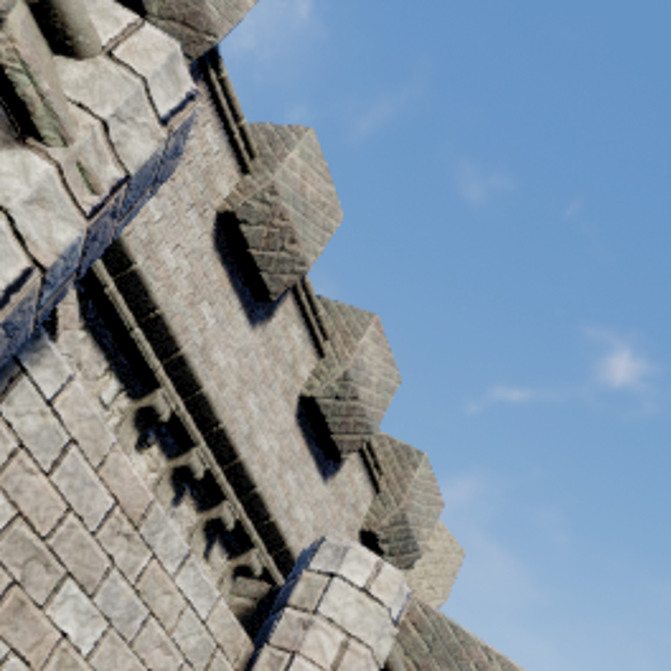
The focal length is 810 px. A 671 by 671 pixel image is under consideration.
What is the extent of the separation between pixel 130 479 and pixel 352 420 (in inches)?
347

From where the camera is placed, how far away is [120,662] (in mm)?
3281

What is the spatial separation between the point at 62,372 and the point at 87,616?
1022 millimetres

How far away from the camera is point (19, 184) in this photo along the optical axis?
7.25 ft

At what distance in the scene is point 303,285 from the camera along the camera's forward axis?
1177 centimetres

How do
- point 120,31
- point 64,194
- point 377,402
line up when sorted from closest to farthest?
1. point 64,194
2. point 120,31
3. point 377,402

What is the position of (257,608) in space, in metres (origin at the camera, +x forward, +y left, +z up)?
(4.73, 0.46, -1.64)

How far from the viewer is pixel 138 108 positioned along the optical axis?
2.63 m

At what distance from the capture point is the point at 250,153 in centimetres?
1060

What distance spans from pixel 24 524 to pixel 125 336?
6058 mm

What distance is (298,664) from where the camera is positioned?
3.93 metres

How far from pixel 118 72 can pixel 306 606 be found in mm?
2804

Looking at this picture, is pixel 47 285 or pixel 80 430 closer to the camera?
pixel 47 285

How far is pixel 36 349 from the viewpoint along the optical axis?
9.51 ft

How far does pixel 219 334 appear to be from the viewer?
9.96 meters

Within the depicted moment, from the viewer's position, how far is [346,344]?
39.8 ft

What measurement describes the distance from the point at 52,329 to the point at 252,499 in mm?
3934

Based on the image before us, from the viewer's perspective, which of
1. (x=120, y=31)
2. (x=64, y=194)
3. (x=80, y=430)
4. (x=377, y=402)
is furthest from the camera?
(x=377, y=402)

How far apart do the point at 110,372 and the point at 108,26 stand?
21.3ft

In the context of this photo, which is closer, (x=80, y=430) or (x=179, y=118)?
(x=179, y=118)

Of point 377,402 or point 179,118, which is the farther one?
point 377,402

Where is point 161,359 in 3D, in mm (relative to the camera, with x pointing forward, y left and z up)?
(9178, 2010, -277)

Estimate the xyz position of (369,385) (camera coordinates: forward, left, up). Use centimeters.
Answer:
(1230, -42, -77)
